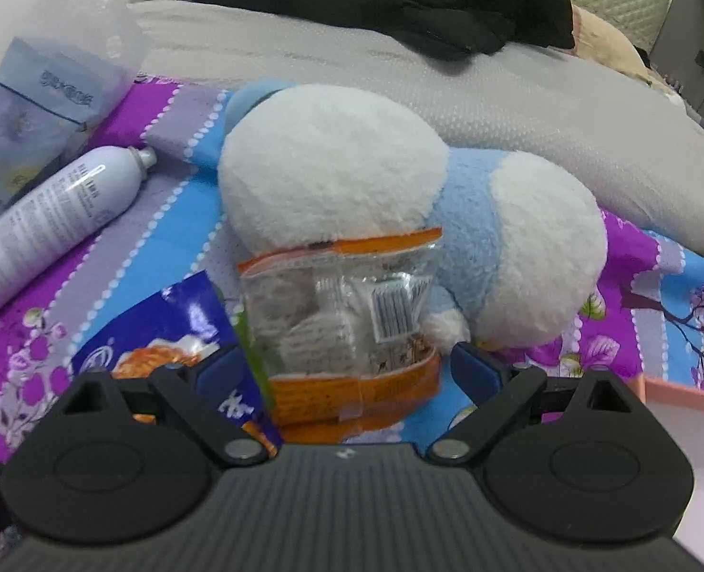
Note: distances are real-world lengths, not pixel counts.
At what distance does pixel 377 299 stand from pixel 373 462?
0.088 meters

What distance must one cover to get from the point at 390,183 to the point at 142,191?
0.701 feet

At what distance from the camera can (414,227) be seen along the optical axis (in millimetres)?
165

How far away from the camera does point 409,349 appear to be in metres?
0.146

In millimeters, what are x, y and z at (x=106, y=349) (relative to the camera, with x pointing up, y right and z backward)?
(-41, -147, -174)

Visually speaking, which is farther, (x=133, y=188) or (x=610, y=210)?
(x=610, y=210)

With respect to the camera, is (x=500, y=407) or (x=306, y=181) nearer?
(x=500, y=407)

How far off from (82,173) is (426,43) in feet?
1.300

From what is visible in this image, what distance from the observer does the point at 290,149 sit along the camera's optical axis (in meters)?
0.165

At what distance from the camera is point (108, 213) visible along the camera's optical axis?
0.224 m

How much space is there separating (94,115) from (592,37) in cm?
97.3

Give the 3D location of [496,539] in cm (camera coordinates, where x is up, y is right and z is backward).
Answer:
(-3.5, 2.0, -3.7)

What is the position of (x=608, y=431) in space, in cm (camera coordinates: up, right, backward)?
(-3.0, 5.1, -5.3)

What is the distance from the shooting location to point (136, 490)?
41 millimetres

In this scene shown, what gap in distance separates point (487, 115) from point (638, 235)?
0.178 m

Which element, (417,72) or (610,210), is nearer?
(610,210)

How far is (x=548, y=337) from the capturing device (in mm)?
180

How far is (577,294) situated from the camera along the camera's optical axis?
0.545 feet

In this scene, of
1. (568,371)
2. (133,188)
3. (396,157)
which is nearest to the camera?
(396,157)

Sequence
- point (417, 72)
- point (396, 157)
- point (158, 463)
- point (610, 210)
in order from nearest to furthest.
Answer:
point (158, 463) → point (396, 157) → point (610, 210) → point (417, 72)

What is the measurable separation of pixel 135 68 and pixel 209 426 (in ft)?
1.025

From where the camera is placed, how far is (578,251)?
16.1cm

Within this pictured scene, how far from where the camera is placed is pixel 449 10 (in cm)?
36.8
